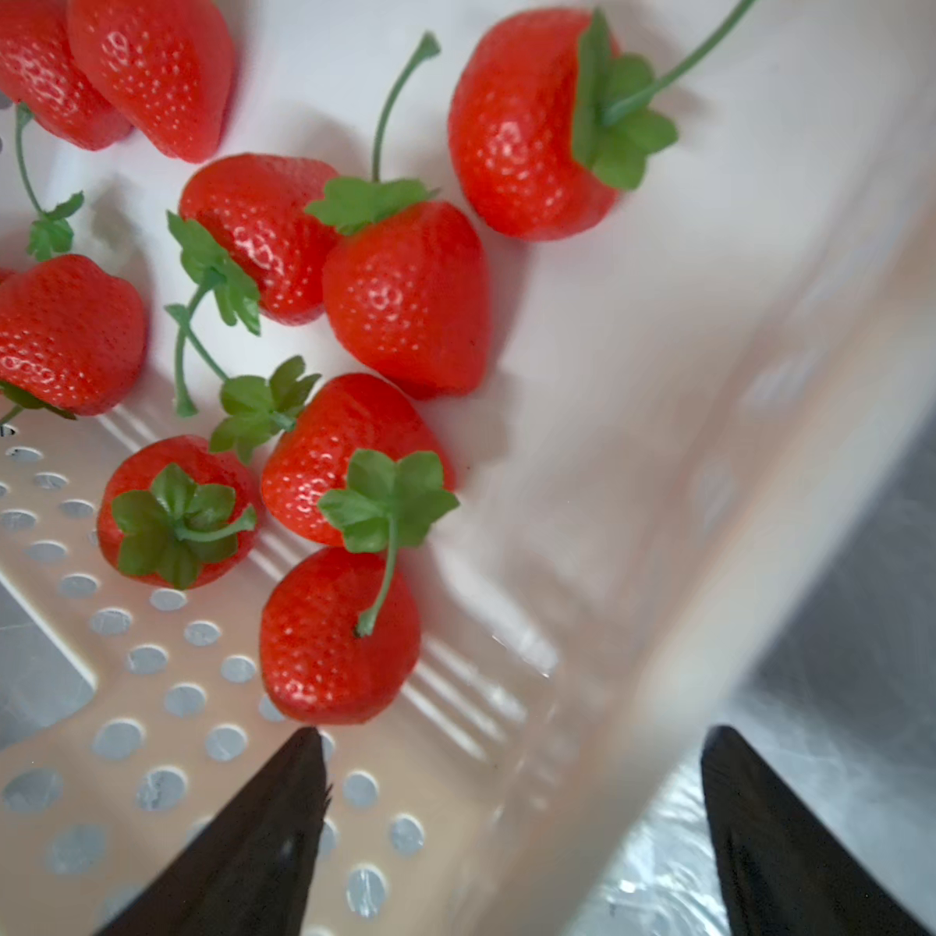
lateral correction for the white basket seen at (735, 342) (cm; use signs: + is right): +4.6
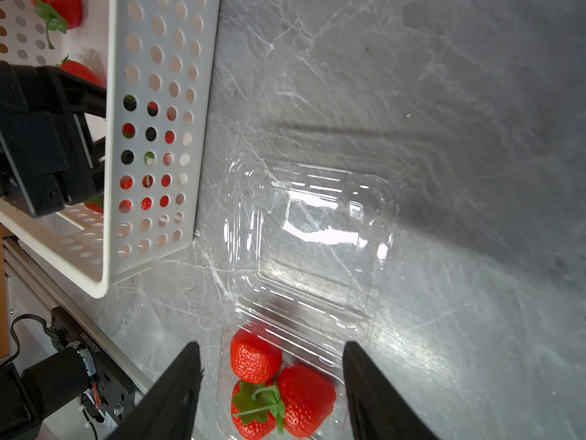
lateral correction for the strawberry seen at (307, 393) (cm; use signs: + is right): +2.2
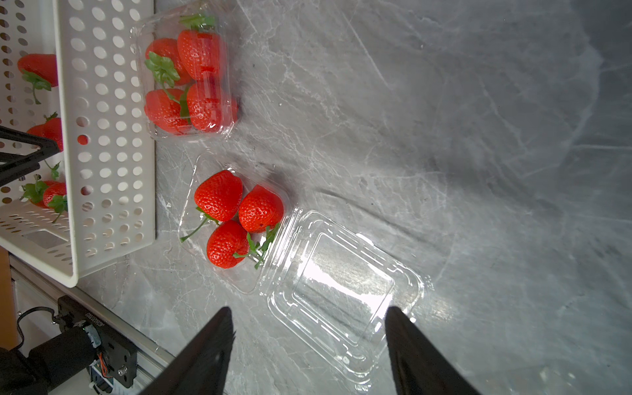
lateral correction for the container seen at (330, 283) (cm; use signs: + is right): +1.8
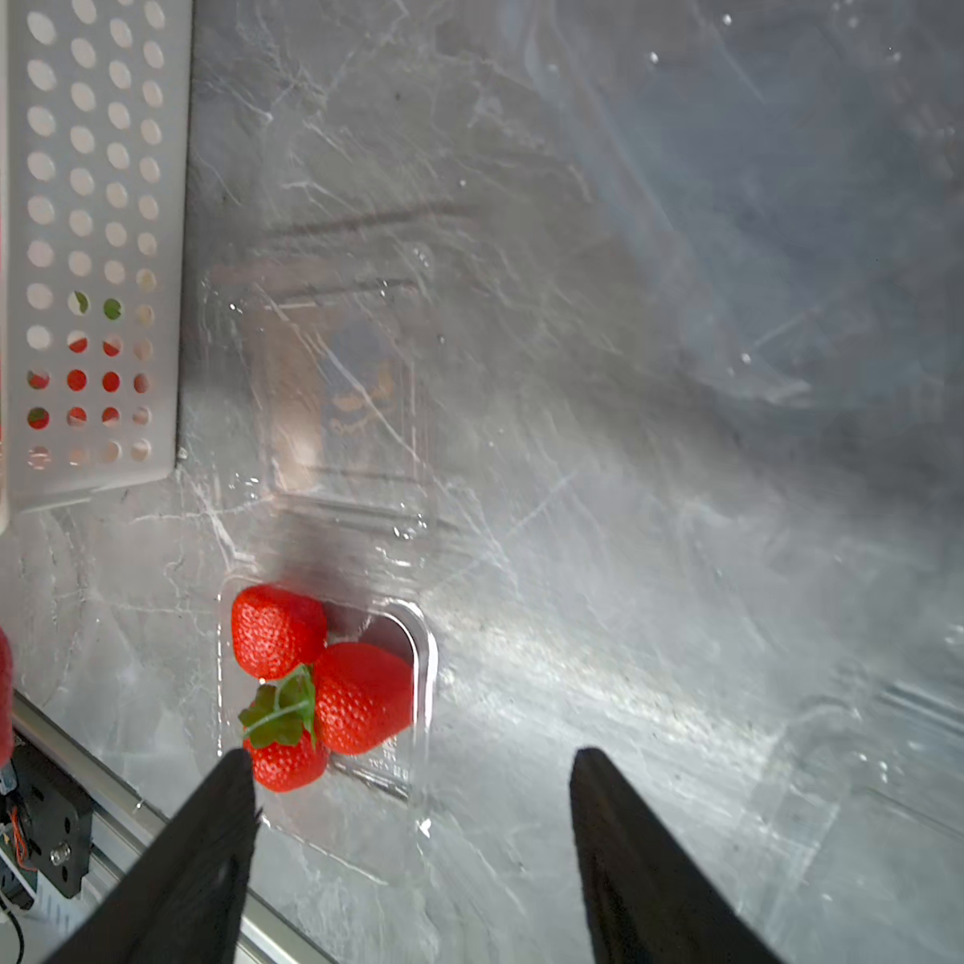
lateral correction for the white basket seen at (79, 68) (cm; count right as positive): -13.3
